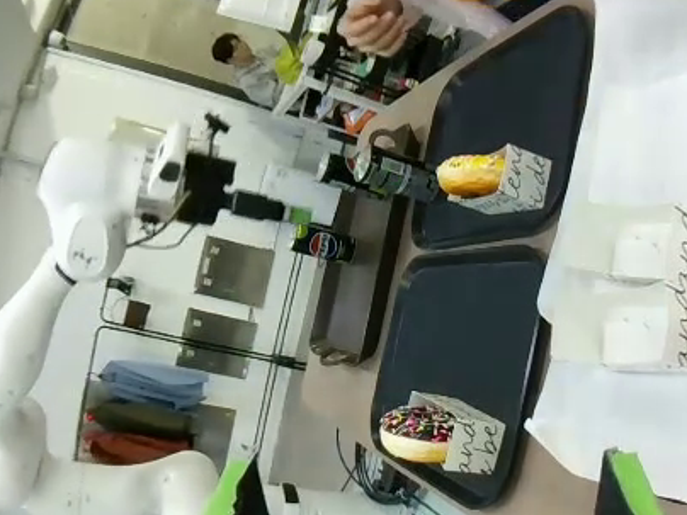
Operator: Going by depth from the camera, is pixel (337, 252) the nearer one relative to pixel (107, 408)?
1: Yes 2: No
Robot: 1
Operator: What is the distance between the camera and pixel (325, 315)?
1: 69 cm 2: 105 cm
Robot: 2
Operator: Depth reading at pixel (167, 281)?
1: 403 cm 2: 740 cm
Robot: 1
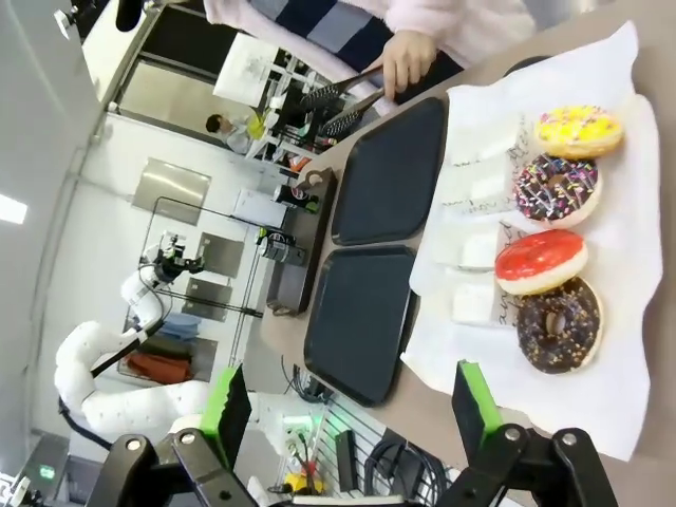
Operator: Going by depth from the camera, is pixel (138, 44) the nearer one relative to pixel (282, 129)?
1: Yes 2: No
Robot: 2
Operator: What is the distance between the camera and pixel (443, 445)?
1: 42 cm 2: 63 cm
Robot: 1
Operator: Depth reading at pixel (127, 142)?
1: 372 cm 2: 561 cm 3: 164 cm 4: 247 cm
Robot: 1
